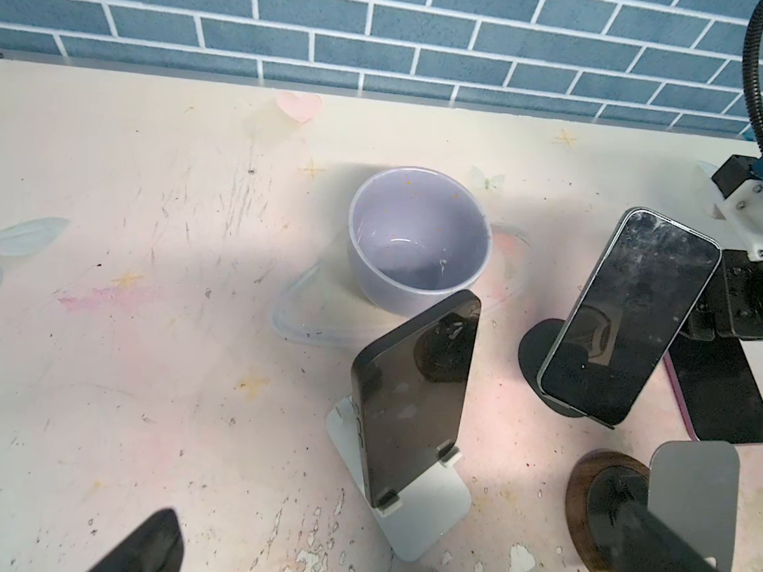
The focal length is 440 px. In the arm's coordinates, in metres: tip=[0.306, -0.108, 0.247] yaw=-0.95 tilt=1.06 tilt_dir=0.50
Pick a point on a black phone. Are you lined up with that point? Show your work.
Black phone: at (652, 274)
Going straight down, the gripper lands at: (316, 566)
Offset right in the picture: about 0.216 m
Offset up in the picture: about 0.159 m
Picture right, in the arm's axes = (cos(yaw), sin(yaw)) = (cos(-0.95), sin(-0.95)) = (0.582, -0.813)
Picture up, in the arm's axes = (-sin(yaw), cos(yaw)) = (0.813, 0.582)
Move = offset right * picture right + offset up * picture up = 0.216 * (0.582, -0.813) + 0.159 * (0.813, 0.582) = (0.255, -0.083) m
New position = tip + move = (0.306, -0.108) + (0.255, -0.083) = (0.561, -0.191) m
Length of the move = sqrt(0.255^2 + (-0.083)^2) = 0.268 m
Lined up (within 0.02 m)? 0.268 >= 0.02, so no
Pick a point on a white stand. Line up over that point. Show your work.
White stand: at (434, 502)
Going straight down, the gripper lands at: (316, 566)
Offset right in the picture: about 0.081 m
Offset up in the picture: about 0.036 m
Picture right, in the arm's axes = (cos(yaw), sin(yaw)) = (cos(-0.95), sin(-0.95)) = (0.582, -0.813)
Picture up, in the arm's axes = (-sin(yaw), cos(yaw)) = (0.813, 0.582)
Move = offset right * picture right + offset up * picture up = 0.081 * (0.582, -0.813) + 0.036 * (0.813, 0.582) = (0.076, -0.045) m
New position = tip + move = (0.306, -0.108) + (0.076, -0.045) = (0.382, -0.153) m
Length of the move = sqrt(0.076^2 + (-0.045)^2) = 0.088 m
Lined up before the move (within 0.02 m)? 0.088 >= 0.02, so no
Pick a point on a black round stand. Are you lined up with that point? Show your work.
Black round stand: at (535, 334)
Going straight down, the gripper lands at: (316, 566)
Offset right in the picture: about 0.186 m
Offset up in the picture: about 0.168 m
Picture right, in the arm's axes = (cos(yaw), sin(yaw)) = (cos(-0.95), sin(-0.95)) = (0.582, -0.813)
Picture up, in the arm's axes = (-sin(yaw), cos(yaw)) = (0.813, 0.582)
Move = offset right * picture right + offset up * picture up = 0.186 * (0.582, -0.813) + 0.168 * (0.813, 0.582) = (0.245, -0.053) m
New position = tip + move = (0.306, -0.108) + (0.245, -0.053) = (0.551, -0.161) m
Length of the move = sqrt(0.245^2 + (-0.053)^2) = 0.251 m
Lined up (within 0.02 m)? 0.251 >= 0.02, so no
